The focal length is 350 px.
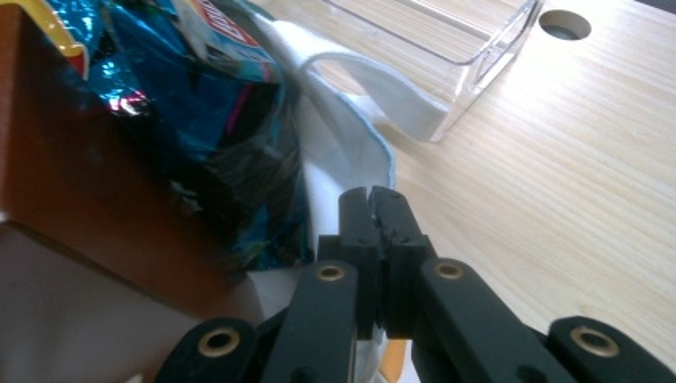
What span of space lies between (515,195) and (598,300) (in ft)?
0.271

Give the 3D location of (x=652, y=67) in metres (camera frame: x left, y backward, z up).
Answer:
(-0.288, -0.315, 0.113)

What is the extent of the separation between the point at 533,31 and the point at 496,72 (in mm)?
83

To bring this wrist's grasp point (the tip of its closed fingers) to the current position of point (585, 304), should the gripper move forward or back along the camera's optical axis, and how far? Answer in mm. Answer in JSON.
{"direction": "forward", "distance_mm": 101}

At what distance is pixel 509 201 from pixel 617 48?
21.8 centimetres

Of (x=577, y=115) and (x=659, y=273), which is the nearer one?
(x=659, y=273)

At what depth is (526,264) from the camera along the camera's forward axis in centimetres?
22.8

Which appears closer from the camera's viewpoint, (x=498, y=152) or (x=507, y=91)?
(x=498, y=152)

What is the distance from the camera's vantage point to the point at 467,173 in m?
0.265

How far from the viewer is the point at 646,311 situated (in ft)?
0.686

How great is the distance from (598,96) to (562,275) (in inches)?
6.99

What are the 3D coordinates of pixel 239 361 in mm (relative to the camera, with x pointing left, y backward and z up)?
(15, -53, -26)

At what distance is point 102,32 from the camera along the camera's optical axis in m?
0.105

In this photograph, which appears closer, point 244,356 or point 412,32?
point 244,356

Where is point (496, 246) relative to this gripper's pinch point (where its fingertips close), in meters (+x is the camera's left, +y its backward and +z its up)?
(-0.099, -0.122, -0.030)

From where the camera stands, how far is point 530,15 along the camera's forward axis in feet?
0.909

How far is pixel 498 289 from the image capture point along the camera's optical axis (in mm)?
220

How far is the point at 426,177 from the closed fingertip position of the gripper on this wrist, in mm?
163

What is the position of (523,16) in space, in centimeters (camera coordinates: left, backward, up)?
(-14.5, -26.8, 13.6)

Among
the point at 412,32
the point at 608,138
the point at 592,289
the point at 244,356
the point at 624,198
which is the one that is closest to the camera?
the point at 244,356

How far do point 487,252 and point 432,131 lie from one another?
9.5 centimetres

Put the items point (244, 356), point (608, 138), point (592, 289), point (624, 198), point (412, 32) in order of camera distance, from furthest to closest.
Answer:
point (412, 32), point (608, 138), point (624, 198), point (592, 289), point (244, 356)

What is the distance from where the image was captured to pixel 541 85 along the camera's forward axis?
12.15 inches

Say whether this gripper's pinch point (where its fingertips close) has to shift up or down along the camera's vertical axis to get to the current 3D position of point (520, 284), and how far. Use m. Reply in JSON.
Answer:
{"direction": "down", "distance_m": 0.053}

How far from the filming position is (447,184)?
0.855 ft

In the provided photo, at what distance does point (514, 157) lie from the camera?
270mm

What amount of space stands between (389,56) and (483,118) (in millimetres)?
103
